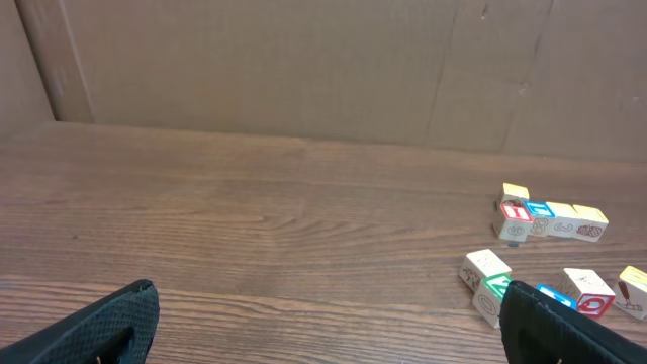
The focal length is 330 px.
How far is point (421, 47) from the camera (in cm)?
53.2
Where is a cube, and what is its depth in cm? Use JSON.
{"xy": [582, 286], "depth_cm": 29.2}
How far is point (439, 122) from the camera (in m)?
0.594
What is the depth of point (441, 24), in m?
0.514
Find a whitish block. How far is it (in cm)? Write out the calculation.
Position in the image: (483, 264)
Endpoints: (461, 277), (499, 258)
Apparent size = √((499 - 461)² + (277 - 258)²) = 42 px
True size ≈ 4.0 cm
Depth = focal length × true size / apparent size = 330 × 4.0 / 42 = 31.4 cm
